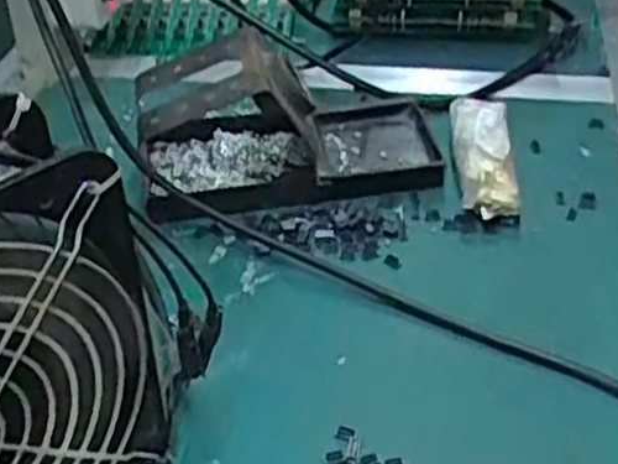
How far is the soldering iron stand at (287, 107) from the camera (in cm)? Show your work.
Edges: (139, 146), (421, 109)
Real span ≈ 15.1 cm
Apparent span = √((421 - 139)² + (146 - 109)²) = 284 px
Focal length ≈ 920 px
Depth = focal length · real span / apparent span = 920 · 15.1 / 284 = 48.9 cm
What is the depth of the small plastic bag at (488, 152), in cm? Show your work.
Edges: (473, 98), (491, 220)
Real span ≈ 6.5 cm
Apparent span = √((491 - 473)² + (220 - 98)²) = 123 px
Depth = focal length · real span / apparent span = 920 · 6.5 / 123 = 48.6 cm
